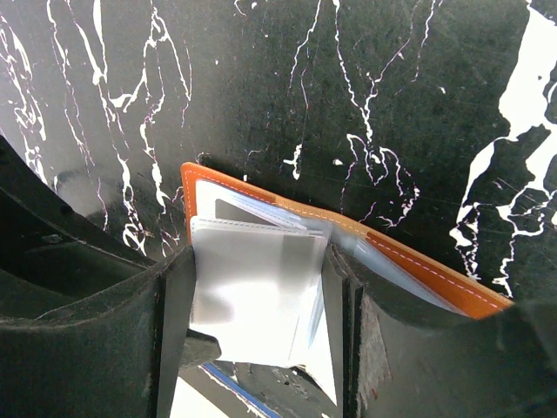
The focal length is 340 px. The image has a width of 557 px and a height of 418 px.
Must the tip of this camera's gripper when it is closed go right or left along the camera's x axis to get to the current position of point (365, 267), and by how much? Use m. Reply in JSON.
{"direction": "right", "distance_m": 0.037}

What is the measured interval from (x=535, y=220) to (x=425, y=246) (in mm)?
35

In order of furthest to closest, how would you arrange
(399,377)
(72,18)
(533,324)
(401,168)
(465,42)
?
(72,18)
(401,168)
(465,42)
(399,377)
(533,324)

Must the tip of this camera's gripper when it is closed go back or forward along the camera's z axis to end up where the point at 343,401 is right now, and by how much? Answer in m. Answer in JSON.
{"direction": "back", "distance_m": 0.044}

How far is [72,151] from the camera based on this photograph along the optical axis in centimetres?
25.5

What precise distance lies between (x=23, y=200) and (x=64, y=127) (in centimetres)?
14.2

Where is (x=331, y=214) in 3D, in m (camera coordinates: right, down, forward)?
(0.022, 0.001, 0.143)

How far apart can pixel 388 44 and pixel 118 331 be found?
0.353 ft

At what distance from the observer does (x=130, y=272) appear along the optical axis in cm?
15.0

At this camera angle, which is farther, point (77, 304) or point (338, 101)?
point (338, 101)

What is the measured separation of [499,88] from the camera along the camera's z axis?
0.311ft

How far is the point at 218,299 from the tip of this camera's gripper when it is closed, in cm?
2.9

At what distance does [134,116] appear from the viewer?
194 mm

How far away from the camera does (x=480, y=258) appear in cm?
11.8

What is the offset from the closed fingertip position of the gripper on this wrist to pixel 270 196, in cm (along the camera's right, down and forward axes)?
(0.4, -2.4, 0.4)

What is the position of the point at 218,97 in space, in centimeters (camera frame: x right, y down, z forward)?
(-2.7, -5.2, 15.3)

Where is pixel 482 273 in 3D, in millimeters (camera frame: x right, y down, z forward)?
(72, 21, 120)

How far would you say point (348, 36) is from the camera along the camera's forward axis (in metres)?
0.112

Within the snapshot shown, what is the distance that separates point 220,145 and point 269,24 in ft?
0.197

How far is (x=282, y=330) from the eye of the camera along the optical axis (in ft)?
0.522

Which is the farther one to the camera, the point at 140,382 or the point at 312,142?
the point at 312,142

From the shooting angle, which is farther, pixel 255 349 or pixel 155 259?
pixel 155 259

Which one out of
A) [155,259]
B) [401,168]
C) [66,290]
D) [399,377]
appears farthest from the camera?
[155,259]

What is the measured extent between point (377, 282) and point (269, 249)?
52mm

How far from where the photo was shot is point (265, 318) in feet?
0.511

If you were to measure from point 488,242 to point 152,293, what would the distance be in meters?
0.107

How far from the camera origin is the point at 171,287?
10.2 centimetres
